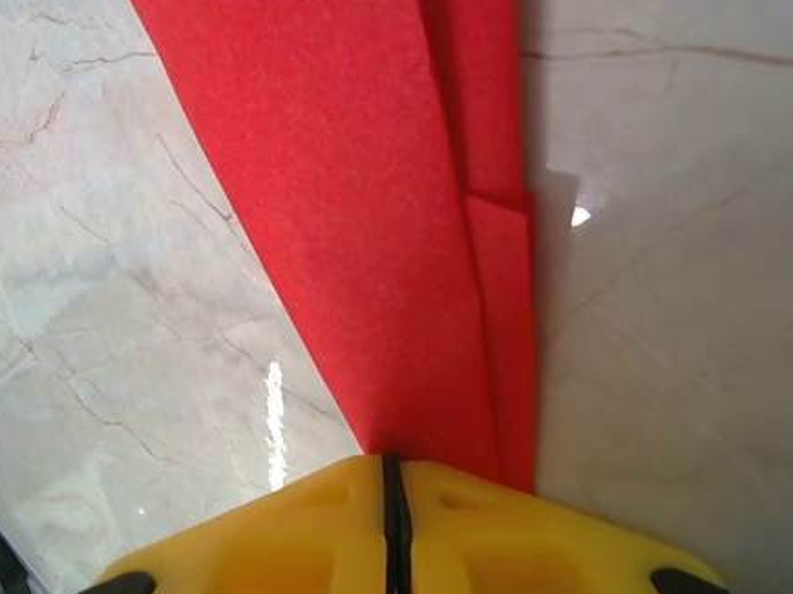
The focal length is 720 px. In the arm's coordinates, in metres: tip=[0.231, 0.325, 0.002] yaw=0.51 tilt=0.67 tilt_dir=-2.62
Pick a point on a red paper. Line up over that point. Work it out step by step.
Red paper: pixel (329, 112)
Where the gripper would land: (408, 488)
Error right in the picture ≈ -0.008 m
Error up in the picture ≈ 0.050 m
Picture right, in the arm's axes = (cos(yaw), sin(yaw)) = (cos(0.51), sin(0.51)) = (0.873, 0.488)
Picture up, in the arm's axes = (-sin(yaw), cos(yaw)) = (-0.488, 0.873)
Move = error right · picture right + error up · picture up = -0.008 · (0.873, 0.488) + 0.050 · (-0.488, 0.873) = (-0.031, 0.040) m
Target = tip + move = (0.231, 0.325) + (-0.031, 0.040) = (0.200, 0.365) m
Length of the move = √((-0.031)² + 0.040²) = 0.051 m
Lined up before the move (within 0.02 m)? 0.051 ≥ 0.02, so no
